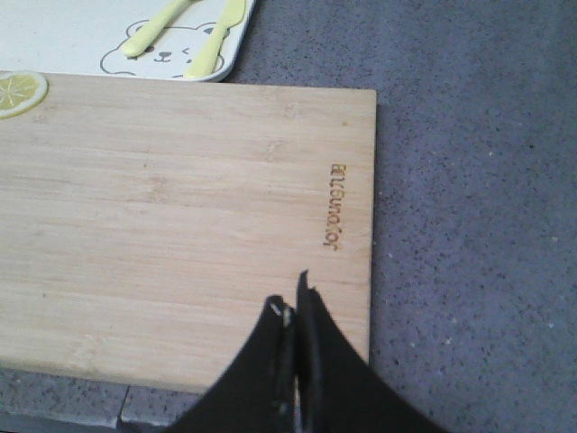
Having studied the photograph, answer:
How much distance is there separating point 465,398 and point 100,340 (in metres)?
0.189

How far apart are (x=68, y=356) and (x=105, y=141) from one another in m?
0.159

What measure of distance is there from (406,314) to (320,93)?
0.183 meters

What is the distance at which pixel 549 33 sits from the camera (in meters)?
0.418

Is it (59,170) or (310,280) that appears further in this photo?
(59,170)

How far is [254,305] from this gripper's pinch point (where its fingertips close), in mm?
128

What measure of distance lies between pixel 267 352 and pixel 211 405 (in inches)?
0.71

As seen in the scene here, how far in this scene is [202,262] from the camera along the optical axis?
10.23 inches

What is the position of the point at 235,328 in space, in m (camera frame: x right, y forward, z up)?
(-0.026, 0.234, -0.065)

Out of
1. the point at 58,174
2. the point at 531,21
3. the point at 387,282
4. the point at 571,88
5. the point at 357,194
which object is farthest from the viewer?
the point at 531,21

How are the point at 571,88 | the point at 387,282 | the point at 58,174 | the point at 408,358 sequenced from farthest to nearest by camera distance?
the point at 571,88 → the point at 58,174 → the point at 387,282 → the point at 408,358

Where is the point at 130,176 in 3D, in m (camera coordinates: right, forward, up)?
(-0.106, 0.304, 0.020)

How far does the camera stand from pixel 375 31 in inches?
17.02

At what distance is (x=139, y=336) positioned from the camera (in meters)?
0.234

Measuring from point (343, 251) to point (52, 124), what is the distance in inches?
9.55

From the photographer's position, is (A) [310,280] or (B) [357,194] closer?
(A) [310,280]

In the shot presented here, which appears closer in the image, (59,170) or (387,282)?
(387,282)

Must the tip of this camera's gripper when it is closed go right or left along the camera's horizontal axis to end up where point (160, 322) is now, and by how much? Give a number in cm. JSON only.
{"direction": "left", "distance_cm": 7.0}

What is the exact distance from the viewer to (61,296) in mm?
251

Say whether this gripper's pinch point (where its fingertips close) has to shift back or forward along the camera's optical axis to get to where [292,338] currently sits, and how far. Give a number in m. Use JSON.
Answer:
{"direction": "back", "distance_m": 0.025}

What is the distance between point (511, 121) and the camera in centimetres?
34.7

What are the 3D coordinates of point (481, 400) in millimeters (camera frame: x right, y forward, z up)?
(98, 223, -97)

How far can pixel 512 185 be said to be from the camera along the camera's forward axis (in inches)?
12.08

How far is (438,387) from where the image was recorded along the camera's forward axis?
22.7 centimetres

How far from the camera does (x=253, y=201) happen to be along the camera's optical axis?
11.27 inches

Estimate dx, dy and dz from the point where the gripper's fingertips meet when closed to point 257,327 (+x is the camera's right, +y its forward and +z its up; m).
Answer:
(-0.009, -0.022, 0.006)

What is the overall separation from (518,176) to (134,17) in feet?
1.273
